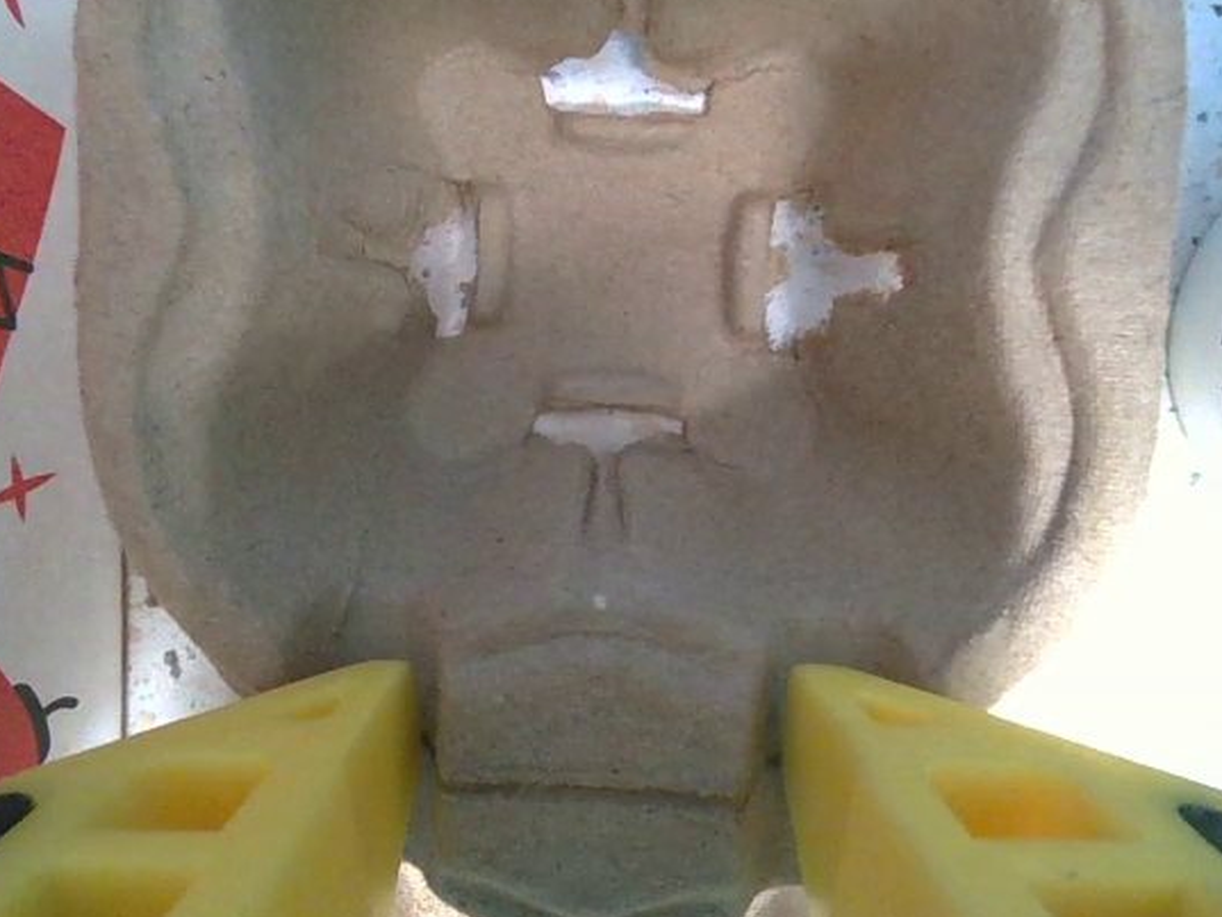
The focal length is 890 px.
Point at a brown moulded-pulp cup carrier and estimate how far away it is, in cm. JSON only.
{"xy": [633, 294], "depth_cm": 12.3}
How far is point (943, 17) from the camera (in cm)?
9.6
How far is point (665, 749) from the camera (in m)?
0.084
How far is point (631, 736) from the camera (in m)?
0.084
